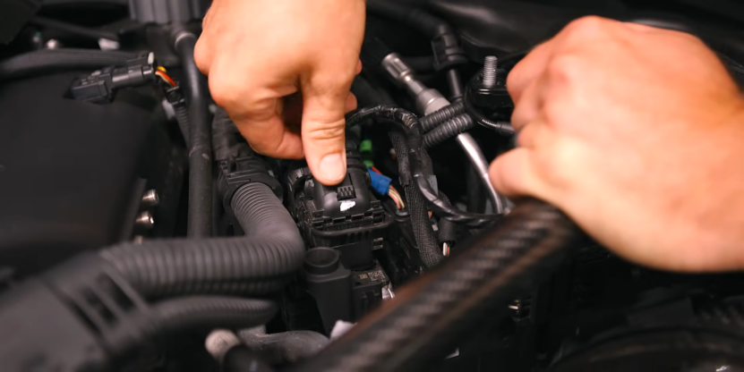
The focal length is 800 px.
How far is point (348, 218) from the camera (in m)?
0.493
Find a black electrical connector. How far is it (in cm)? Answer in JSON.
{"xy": [114, 80], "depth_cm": 58.1}
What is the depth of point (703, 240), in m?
0.378
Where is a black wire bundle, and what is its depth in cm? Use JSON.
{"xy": [416, 161], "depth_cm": 51.8}
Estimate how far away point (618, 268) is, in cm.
49.5
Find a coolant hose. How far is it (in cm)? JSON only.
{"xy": [196, 141], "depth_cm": 56.5}
